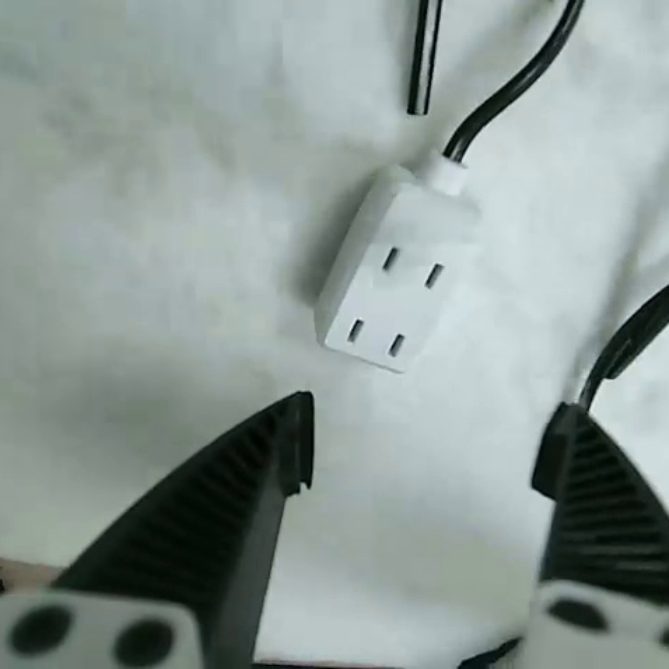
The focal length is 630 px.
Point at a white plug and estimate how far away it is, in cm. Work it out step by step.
Pixel: (410, 245)
Opposite edges: (355, 356), (453, 161)
Span in the image = sqrt((453 - 355)^2 + (356 - 161)^2) = 218 px
True span ≈ 5.6 cm
Distance = focal length * true span / span in the image = 630 * 5.6 / 218 = 16.2 cm
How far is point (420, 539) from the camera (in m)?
0.24
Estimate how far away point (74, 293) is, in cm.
18.8
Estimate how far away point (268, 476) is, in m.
0.11
